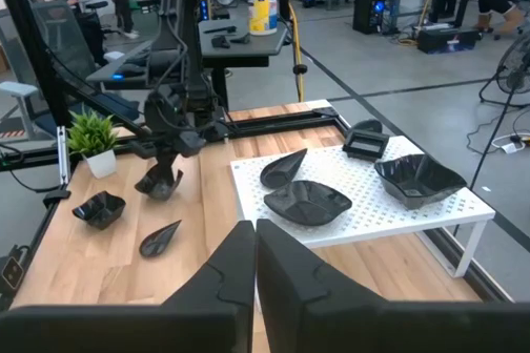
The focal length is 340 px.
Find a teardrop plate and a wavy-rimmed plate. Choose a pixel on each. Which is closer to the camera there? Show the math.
Teardrop plate: at (161, 236), depth: about 62.8 cm
Wavy-rimmed plate: at (98, 207), depth: about 69.2 cm
Compare the depths: 62.8 < 69.2
Answer: teardrop plate
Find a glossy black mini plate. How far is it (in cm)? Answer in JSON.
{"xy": [161, 182], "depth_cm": 75.2}
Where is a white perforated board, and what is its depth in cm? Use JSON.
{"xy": [436, 211], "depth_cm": 44.8}
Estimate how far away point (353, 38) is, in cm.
466.6
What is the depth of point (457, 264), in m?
0.503
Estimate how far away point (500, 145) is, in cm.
221.8
